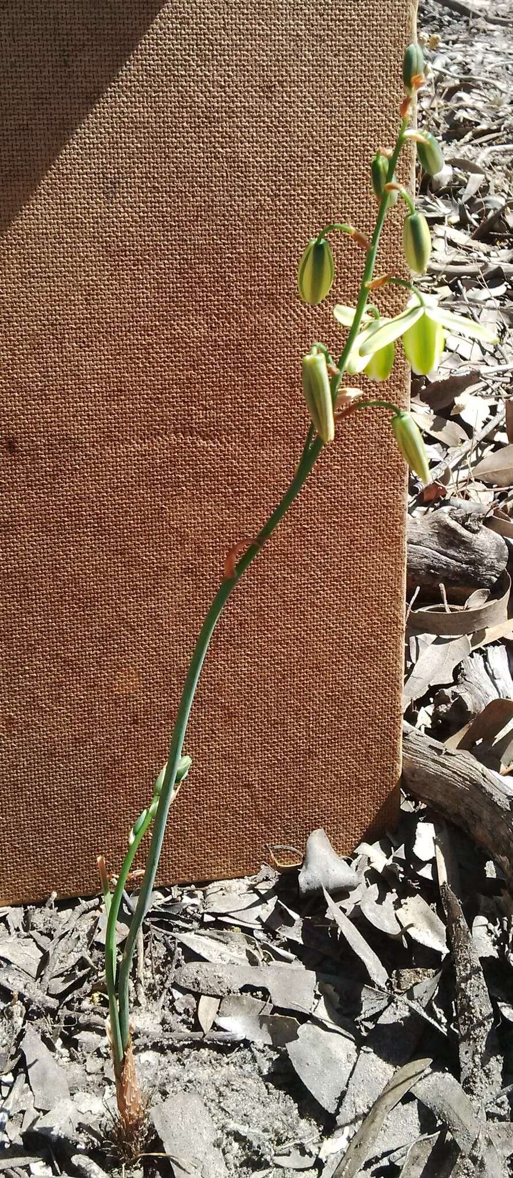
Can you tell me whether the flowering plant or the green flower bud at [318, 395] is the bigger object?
The flowering plant.
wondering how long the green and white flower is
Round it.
4 cm.
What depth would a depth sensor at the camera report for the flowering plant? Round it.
36 cm.
